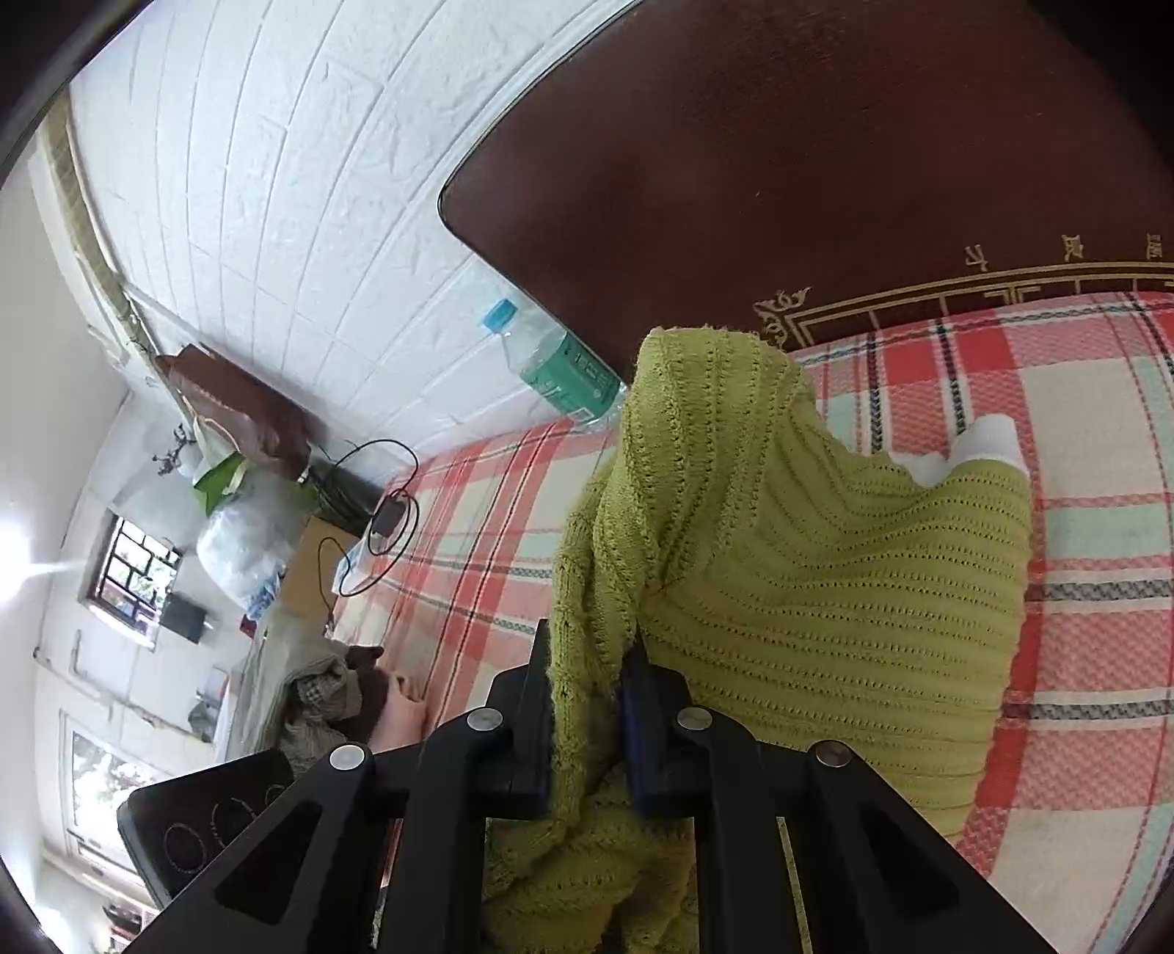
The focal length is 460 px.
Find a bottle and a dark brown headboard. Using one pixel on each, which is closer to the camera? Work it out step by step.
Bottle: at (544, 352), depth ≈ 37.8 cm
Dark brown headboard: at (784, 170), depth ≈ 17.9 cm
Comparison: 17.9 < 37.8
Closer: dark brown headboard
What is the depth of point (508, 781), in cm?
6.7
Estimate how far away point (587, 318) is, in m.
0.355
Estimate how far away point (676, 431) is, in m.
0.106
